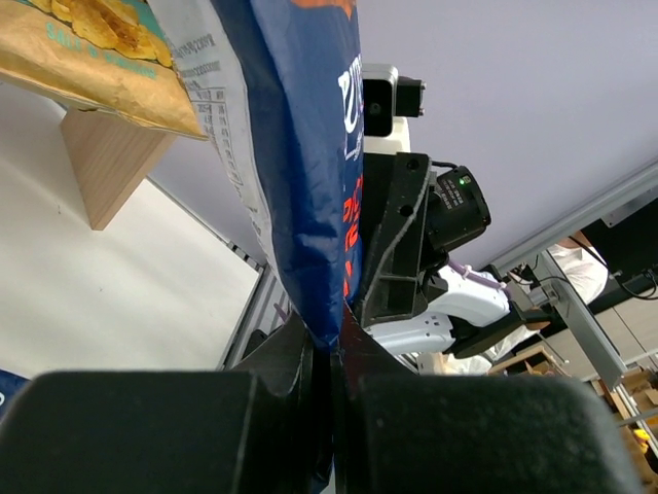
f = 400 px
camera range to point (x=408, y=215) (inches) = 9.0
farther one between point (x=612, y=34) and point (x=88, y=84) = point (x=612, y=34)
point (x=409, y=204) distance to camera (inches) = 8.9
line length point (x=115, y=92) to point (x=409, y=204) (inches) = 11.1
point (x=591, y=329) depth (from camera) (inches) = 33.0
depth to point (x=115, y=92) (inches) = 13.5
